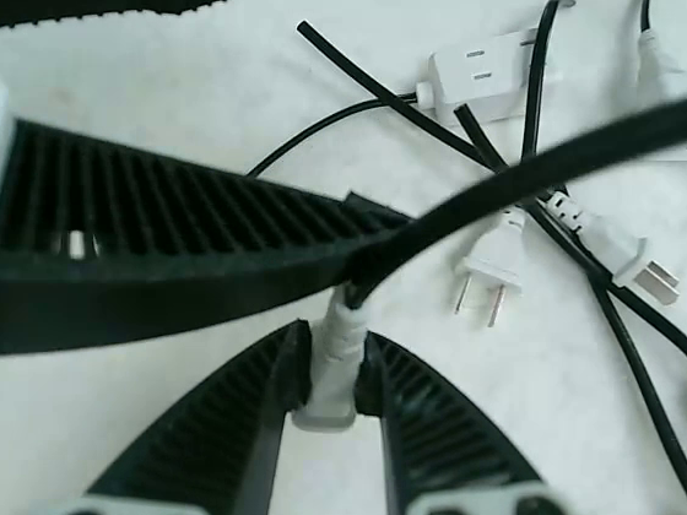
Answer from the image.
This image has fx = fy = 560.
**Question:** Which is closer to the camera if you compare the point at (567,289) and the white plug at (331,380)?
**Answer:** The white plug at (331,380) is nearer.

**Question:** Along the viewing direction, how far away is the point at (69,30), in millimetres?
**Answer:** Roughly 276 millimetres from the viewpoint.

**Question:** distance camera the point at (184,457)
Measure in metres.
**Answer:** The camera is 0.088 metres from the point at (184,457).

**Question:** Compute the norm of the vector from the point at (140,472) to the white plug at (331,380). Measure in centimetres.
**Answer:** Estimated: 4.9 centimetres.

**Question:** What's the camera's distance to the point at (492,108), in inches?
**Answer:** Its depth is about 9.3 inches.

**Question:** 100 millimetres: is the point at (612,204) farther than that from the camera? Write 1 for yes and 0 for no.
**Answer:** 1

